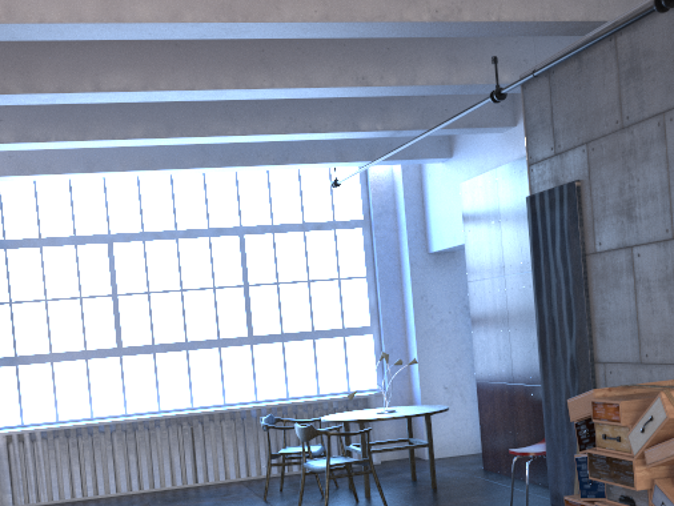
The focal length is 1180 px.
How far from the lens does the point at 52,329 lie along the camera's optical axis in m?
13.8

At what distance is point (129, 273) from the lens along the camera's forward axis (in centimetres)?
1406

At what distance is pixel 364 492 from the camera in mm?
11884

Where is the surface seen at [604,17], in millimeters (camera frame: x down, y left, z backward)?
(-1466, -1667, -7404)

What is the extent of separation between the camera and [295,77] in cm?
883

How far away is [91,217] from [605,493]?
30.6 feet

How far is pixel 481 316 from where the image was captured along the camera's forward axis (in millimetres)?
12505

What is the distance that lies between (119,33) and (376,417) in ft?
18.2

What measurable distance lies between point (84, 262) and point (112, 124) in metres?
3.81

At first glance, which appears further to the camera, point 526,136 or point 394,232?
point 394,232

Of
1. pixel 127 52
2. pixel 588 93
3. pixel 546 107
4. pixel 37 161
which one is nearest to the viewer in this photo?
pixel 588 93

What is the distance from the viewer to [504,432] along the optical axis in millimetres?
12041

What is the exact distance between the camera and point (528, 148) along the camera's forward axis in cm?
835

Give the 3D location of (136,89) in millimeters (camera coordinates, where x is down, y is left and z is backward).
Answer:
(-1132, 1395, -8572)

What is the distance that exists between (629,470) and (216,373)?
9.27m

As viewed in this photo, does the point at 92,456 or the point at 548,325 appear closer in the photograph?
the point at 548,325

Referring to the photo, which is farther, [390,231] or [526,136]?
[390,231]

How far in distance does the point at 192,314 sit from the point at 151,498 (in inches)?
91.4

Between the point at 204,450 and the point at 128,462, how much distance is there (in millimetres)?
862

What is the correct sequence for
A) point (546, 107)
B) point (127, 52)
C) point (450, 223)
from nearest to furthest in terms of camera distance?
point (546, 107) → point (127, 52) → point (450, 223)

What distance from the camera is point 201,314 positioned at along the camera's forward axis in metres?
14.2

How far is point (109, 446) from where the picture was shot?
44.3ft

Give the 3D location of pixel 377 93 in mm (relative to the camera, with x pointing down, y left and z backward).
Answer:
(-1219, -319, -9242)
